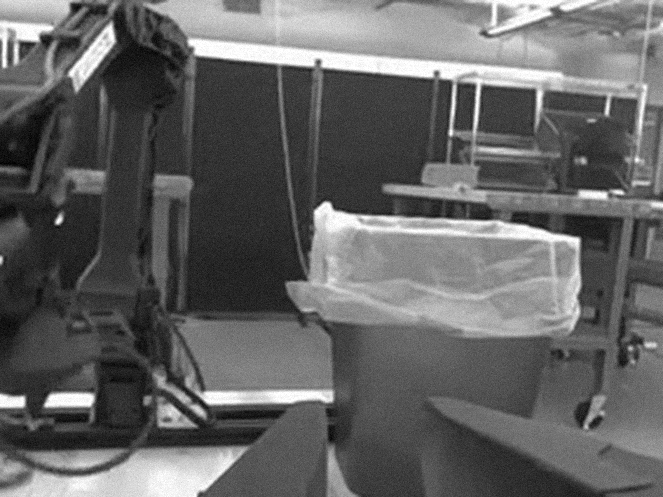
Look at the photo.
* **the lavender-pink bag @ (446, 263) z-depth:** 0.61 m
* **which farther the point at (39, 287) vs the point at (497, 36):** the point at (497, 36)
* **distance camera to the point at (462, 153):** 5.39 m
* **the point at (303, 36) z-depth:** 5.77 m
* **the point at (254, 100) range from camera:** 5.07 m
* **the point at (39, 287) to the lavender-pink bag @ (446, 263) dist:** 0.31 m
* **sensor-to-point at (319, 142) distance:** 5.19 m
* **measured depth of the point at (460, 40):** 5.94 m
